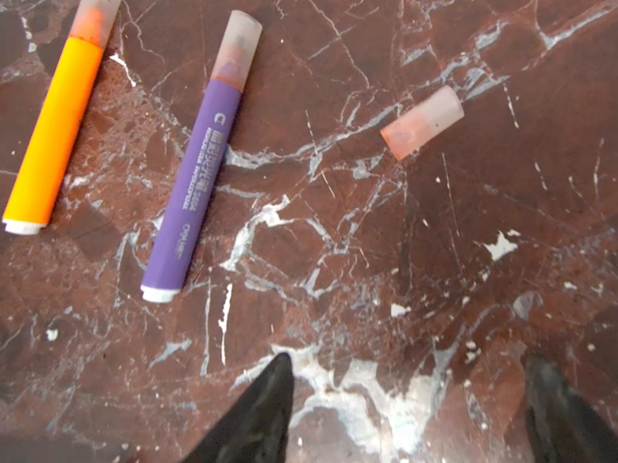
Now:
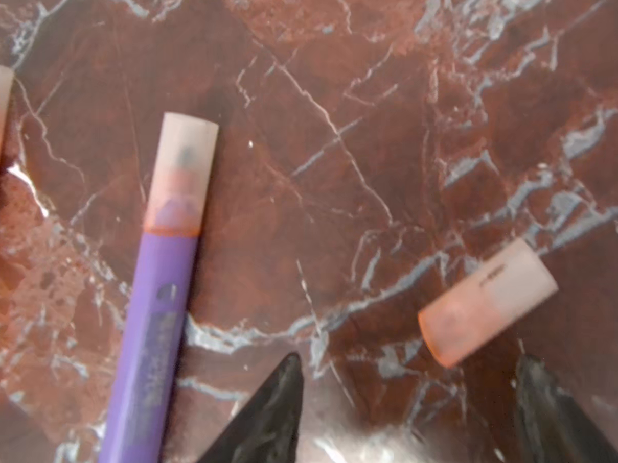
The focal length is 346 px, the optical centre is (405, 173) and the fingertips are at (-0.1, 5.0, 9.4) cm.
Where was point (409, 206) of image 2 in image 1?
[380, 77]
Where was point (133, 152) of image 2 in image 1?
[201, 46]
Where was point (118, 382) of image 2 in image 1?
[179, 177]
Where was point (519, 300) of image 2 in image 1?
[440, 116]
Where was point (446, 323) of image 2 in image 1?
[399, 133]
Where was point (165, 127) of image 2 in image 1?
[231, 20]
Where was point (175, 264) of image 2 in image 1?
[227, 103]
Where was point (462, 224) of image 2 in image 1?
[412, 87]
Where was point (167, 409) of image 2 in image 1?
[208, 201]
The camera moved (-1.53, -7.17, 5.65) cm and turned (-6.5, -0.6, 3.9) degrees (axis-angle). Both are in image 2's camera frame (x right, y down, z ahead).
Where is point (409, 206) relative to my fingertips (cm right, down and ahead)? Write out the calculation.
Match in image 1: (380, 77)
Lens distortion: small
Without the rotation = (380, 77) rotated by (6.5, 0.6, -3.9) degrees = (375, 35)
Parallax in y = 35 - 206 = -171 px
Pixels from centre = 35 - 173 = -138 px
Depth = (focal length * move down - pixels from centre * move ahead) / parallax = (346 * (-7.17) - (-138) * 5.65) / (-171) = (-2480.82 - (-779.7)) / (-171) = -1701.12 / (-171) = 9.9 cm
Right of the camera = (x - centre x) * depth / focal length = (409 - 405) * 9.9 / 346 = 0.1 cm
Down from the camera = (y - centre y) * depth / focal length = (206 - 173) * 9.9 / 346 = 0.9 cm
From the fingertips = (right, down, depth) - fingertips = (0.1, 0.9, 9.9) - (-0.1, 5.0, 9.4) = (0.2, -4.1, 0.5) cm
If I closed now, would that point be between the fingertips? no
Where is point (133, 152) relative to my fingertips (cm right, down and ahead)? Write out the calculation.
Match in image 1: (201, 46)
Lens distortion: small, but non-square pixels can throw off triangulation
Depth by eye: about 12.7 cm
Right of the camera = (x - centre x) * depth / focal length = (133 - 405) * 12.7 / 346 = -10.0 cm
Down from the camera = (y - centre y) * depth / focal length = (152 - 173) * 12.7 / 346 = -0.8 cm
From the fingertips = (right, down, depth) - fingertips = (-10.0, -0.8, 12.7) - (-0.1, 5.0, 9.4) = (-9.9, -5.8, 3.3) cm
If I closed now, would that point be between the fingertips? no
